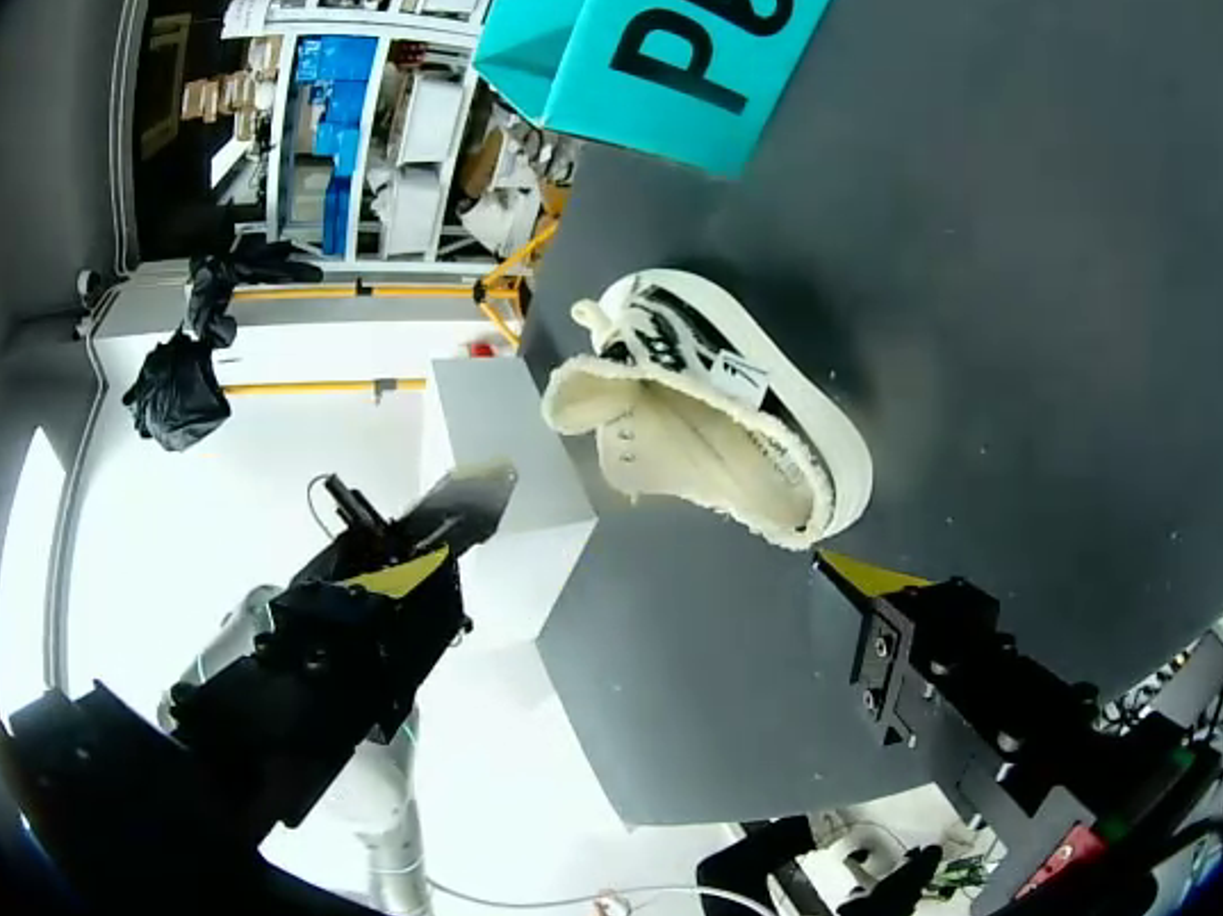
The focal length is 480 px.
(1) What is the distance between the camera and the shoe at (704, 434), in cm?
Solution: The shoe at (704, 434) sits 29.6 cm from the camera.
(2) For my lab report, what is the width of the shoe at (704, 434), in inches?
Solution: The shoe at (704, 434) is approximately 5.0 in in width.
